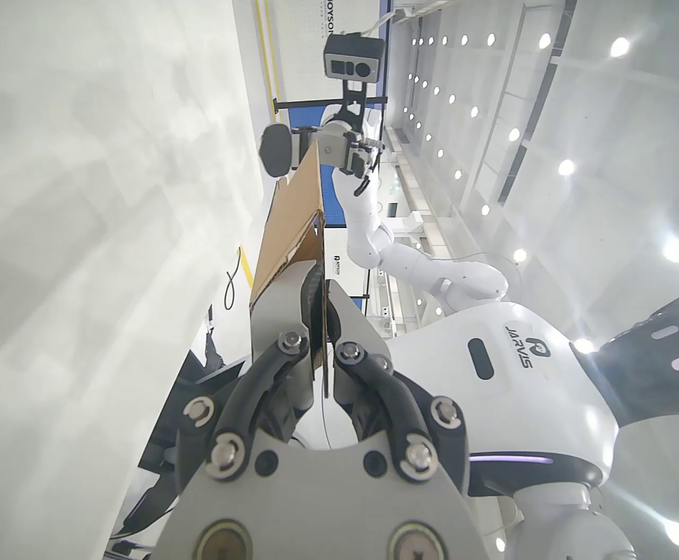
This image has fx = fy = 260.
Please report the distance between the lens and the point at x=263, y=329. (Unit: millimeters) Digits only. 101
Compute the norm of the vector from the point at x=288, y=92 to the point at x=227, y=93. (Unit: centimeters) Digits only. 261.0
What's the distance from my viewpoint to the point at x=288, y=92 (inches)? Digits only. 99.2
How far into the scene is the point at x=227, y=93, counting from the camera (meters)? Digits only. 0.468
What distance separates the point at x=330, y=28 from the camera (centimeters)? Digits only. 212.0
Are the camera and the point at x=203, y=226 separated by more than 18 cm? Yes
